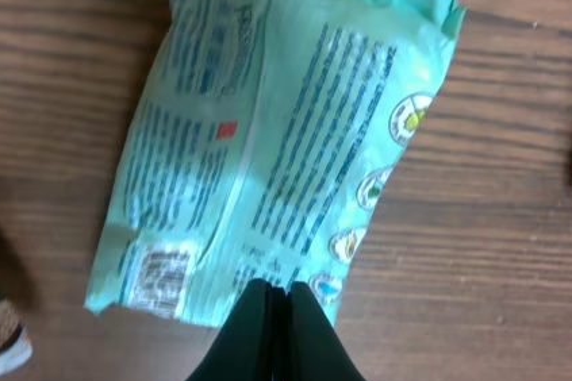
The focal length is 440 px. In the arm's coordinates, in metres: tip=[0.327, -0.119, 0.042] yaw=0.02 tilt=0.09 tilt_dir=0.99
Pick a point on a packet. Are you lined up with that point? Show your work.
Packet: pixel (296, 77)
Spot straight below the gripper: (272, 249)
Offset right in the image: about 0.006 m
Offset up in the image: about 0.045 m
Image right, in the arm's axes = (cos(yaw), sin(yaw)) = (cos(0.02), sin(0.02)) = (1.000, 0.020)
Image up, in the arm's axes = (-sin(yaw), cos(yaw)) = (-0.020, 1.000)
Move = offset right * image right + offset up * image up = 0.006 * (1.000, 0.020) + 0.045 * (-0.020, 1.000) = (0.005, 0.045) m
Goal = tip + move = (0.327, -0.119) + (0.005, 0.045) = (0.332, -0.074) m
Length of the move = sqrt(0.005^2 + 0.045^2) = 0.045 m
Lined up (within 0.02 m)? 0.045 >= 0.02, so no
